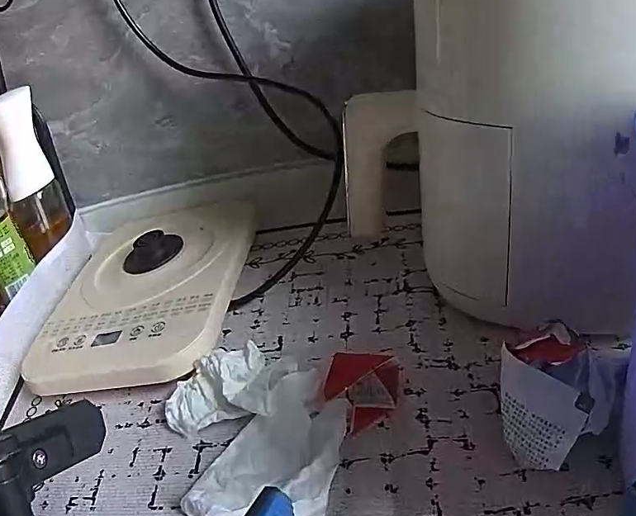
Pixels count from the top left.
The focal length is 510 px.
**Depth of pixel (x=199, y=147) from the viewer, in m? Leave out the unit.**
0.483

**Taking depth into account, what's the distance between pixel (x=361, y=476) and pixel (x=349, y=348), in m? Leave out the unit.**
0.099

**Distance of pixel (x=80, y=298) from the lens, in m? Leave out the unit.**
0.403

**In this image, which is closer: pixel (x=361, y=476) or pixel (x=349, y=348)?**
pixel (x=361, y=476)

**Distance of pixel (x=185, y=101) from the lens, in m? Leave out the unit.**
0.460

**How far does the camera sit from pixel (x=410, y=11), in m? Leave out the unit.**
0.400

**I need the actual distance from pixel (x=410, y=11) to pixel (x=283, y=471), not the on-screen one. I need it in m. Leave out the unit.**
0.368

